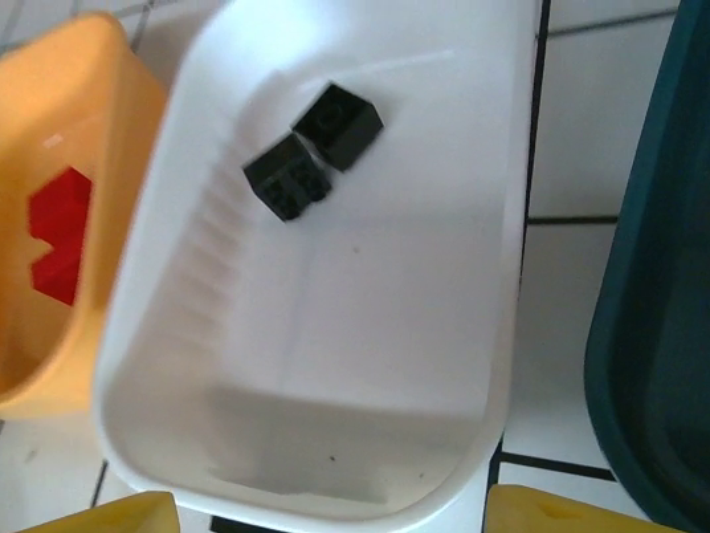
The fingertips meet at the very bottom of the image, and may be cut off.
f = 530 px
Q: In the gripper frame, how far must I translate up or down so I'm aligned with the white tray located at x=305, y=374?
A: 58 millimeters down.
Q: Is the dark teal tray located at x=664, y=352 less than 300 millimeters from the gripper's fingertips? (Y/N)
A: Y.
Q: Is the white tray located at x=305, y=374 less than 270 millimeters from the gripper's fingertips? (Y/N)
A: Y.
